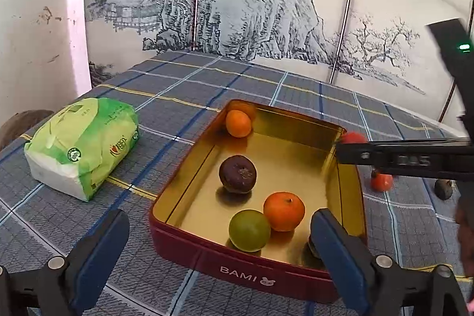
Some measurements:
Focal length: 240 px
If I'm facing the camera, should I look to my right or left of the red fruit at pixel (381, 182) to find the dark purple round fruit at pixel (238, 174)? right
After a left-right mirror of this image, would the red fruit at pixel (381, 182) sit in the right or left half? left
